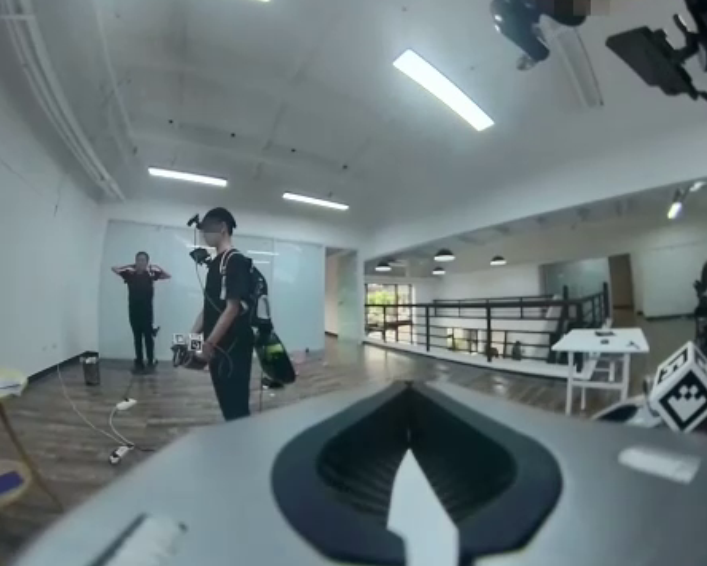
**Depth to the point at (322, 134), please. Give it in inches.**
131.3 in

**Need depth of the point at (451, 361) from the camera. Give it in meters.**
3.495 m

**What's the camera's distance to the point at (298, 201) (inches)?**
190.6 in

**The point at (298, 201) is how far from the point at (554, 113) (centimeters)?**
463.1 cm

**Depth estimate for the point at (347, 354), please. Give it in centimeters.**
433.9 cm

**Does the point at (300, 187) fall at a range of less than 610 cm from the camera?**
yep

